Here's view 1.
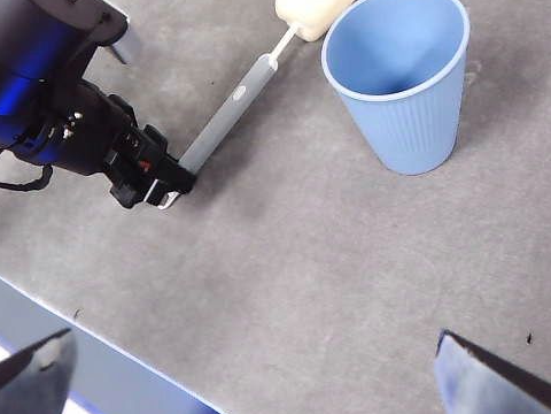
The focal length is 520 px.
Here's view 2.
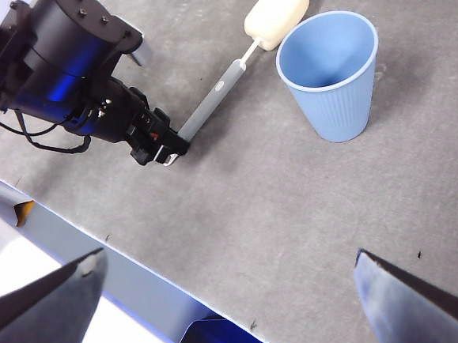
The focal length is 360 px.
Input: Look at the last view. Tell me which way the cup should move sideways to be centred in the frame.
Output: left
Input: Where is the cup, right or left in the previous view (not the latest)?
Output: right
